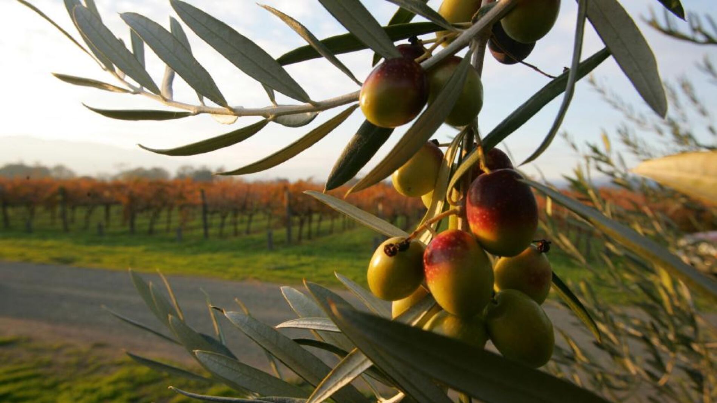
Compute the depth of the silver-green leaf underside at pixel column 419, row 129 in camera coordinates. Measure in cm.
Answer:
13.8 centimeters
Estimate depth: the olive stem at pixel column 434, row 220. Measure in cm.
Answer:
16.3 centimeters
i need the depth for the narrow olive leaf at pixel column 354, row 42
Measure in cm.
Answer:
18.3 centimeters
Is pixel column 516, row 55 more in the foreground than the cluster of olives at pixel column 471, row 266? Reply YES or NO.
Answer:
NO
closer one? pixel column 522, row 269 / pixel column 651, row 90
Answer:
Pixel column 651, row 90
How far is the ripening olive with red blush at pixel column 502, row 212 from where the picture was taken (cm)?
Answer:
14.6 centimeters
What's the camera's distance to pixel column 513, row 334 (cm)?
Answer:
15.5 centimeters
